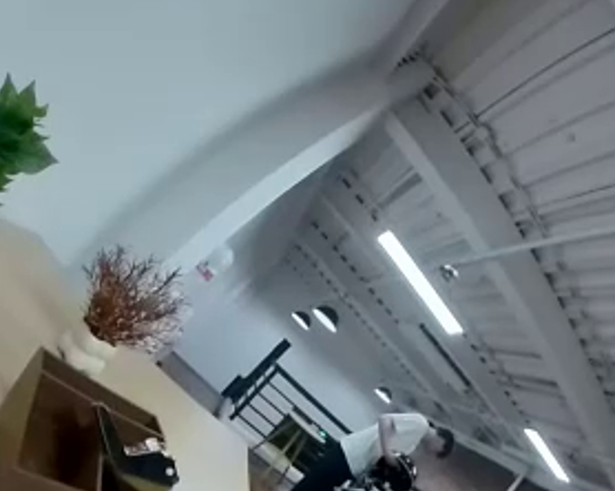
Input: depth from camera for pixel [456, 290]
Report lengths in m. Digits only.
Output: 3.615
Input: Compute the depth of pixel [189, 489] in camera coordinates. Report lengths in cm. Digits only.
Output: 54.1
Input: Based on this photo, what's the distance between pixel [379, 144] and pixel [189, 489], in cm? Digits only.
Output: 317.5
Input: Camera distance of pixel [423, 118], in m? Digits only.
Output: 2.363
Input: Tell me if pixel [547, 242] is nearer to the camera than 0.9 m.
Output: no
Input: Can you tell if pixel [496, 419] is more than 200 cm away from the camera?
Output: yes
